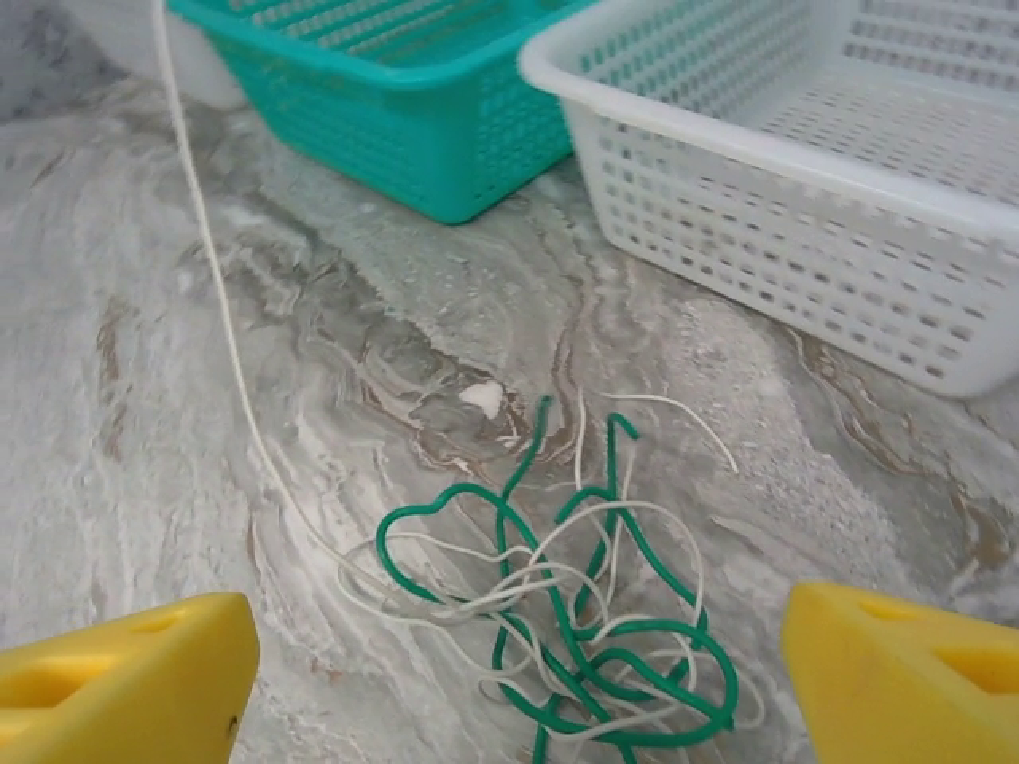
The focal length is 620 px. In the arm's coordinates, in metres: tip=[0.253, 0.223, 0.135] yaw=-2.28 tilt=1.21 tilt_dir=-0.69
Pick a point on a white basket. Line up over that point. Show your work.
White basket: at (808, 158)
Where the gripper would land: below the picture
Offset right in the picture ≈ 0.096 m
Offset up in the picture ≈ 0.151 m
Picture right, in the arm's axes = (cos(yaw), sin(yaw)) = (cos(-2.28), sin(-2.28)) = (-0.651, -0.759)
Picture up, in the arm's axes = (-sin(yaw), cos(yaw)) = (0.759, -0.651)
Move = offset right · picture right + offset up · picture up = 0.096 · (-0.651, -0.759) + 0.151 · (0.759, -0.651) = (0.052, -0.171) m
New position = tip + move = (0.253, 0.223) + (0.052, -0.171) = (0.305, 0.052) m
Distance to move = √(0.052² + (-0.171)²) = 0.179 m
Lined up before moving (within 0.02 m)? 0.179 ≥ 0.02, so no
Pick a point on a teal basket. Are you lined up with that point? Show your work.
Teal basket: at (402, 94)
Where the gripper would land: below the picture
Offset right in the picture ≈ -0.050 m
Offset up in the picture ≈ 0.250 m
Picture right, in the arm's axes = (cos(yaw), sin(yaw)) = (cos(-2.28), sin(-2.28)) = (-0.651, -0.759)
Picture up, in the arm's axes = (-sin(yaw), cos(yaw)) = (0.759, -0.651)
Move = offset right · picture right + offset up · picture up = -0.050 · (-0.651, -0.759) + 0.250 · (0.759, -0.651) = (0.222, -0.125) m
New position = tip + move = (0.253, 0.223) + (0.222, -0.125) = (0.475, 0.098) m
Distance to move = √(0.222² + (-0.125)²) = 0.255 m
Lined up (within 0.02 m)? 0.255 ≥ 0.02, so no
